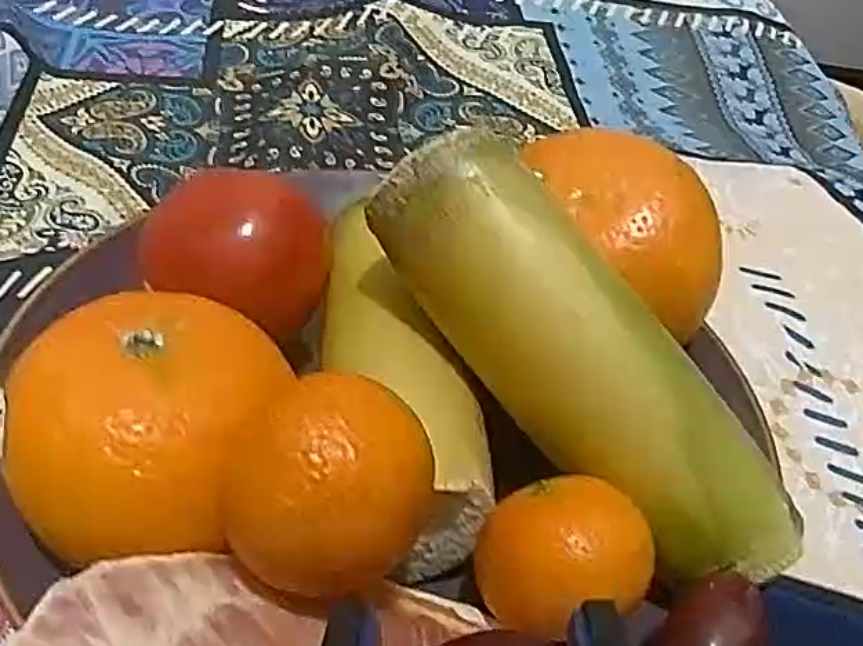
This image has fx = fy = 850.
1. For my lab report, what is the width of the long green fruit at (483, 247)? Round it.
4 cm
